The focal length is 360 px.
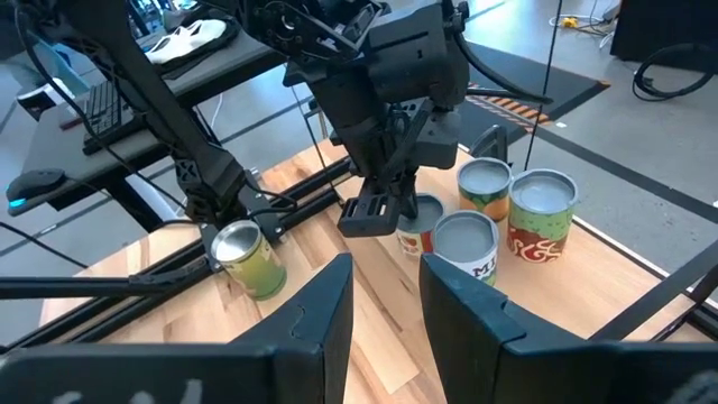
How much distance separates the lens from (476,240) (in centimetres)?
35.5

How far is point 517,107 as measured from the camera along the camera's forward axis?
2.05 meters

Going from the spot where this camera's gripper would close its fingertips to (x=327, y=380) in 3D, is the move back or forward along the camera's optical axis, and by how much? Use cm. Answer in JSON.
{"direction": "back", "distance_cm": 4.9}

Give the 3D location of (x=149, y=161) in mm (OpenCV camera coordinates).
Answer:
(-471, -101, 834)

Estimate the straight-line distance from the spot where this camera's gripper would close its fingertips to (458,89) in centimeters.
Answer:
20.9

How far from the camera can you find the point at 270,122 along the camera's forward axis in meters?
2.61

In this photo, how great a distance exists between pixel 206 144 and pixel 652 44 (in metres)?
2.46

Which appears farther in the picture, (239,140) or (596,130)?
(239,140)

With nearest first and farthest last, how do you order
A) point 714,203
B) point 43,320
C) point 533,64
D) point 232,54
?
point 43,320
point 232,54
point 714,203
point 533,64

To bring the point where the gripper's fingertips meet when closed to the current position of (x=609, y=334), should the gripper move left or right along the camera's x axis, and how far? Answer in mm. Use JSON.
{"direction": "right", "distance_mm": 142}

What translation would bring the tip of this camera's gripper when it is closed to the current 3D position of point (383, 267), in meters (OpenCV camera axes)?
(0.029, 0.069, 0.401)

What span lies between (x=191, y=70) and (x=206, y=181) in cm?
49.6

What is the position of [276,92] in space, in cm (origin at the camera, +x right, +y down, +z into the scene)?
(-63.0, -90.2, 292.9)

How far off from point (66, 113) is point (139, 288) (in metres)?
0.86

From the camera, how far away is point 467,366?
0.240ft

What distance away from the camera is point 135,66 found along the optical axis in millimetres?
394

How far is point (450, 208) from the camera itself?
498 mm

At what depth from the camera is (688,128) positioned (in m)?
1.67

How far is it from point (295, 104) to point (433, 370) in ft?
8.29

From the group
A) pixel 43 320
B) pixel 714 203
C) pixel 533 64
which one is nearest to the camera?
pixel 43 320

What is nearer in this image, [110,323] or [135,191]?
[110,323]

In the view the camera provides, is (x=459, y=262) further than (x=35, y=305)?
No

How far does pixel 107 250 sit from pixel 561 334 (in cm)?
250.3

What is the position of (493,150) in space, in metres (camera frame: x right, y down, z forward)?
(0.227, -0.089, 0.601)

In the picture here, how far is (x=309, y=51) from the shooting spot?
0.27 meters

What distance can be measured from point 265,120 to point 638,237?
226.2cm

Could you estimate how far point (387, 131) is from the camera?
32.5cm
